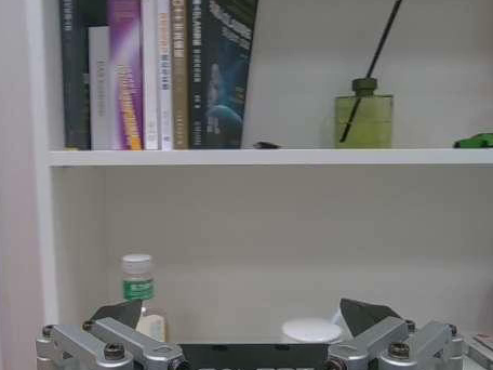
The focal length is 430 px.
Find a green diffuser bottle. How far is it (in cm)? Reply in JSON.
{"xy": [363, 127], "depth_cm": 69.5}
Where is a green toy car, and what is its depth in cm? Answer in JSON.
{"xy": [479, 141], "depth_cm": 58.8}
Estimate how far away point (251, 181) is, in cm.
76.6
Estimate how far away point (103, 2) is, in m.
0.622
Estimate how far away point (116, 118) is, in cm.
57.5
